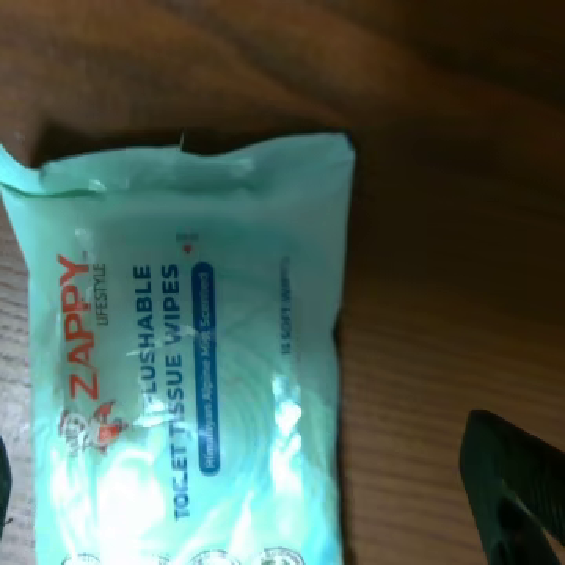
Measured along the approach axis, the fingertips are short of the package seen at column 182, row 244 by 2.5 centimetres.
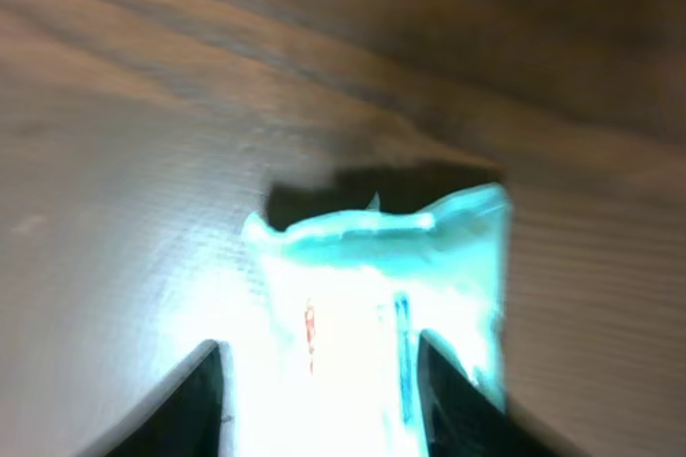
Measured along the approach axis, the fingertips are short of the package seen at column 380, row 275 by 4.1 centimetres.
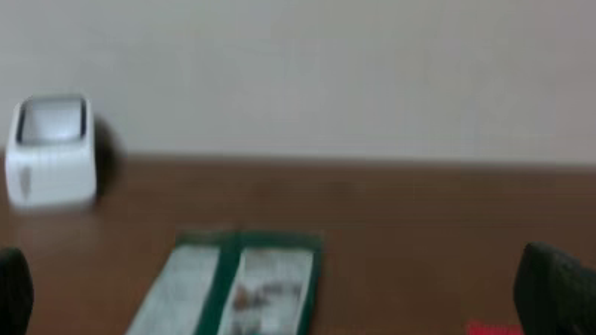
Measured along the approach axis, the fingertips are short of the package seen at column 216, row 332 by 17.1 centimetres.
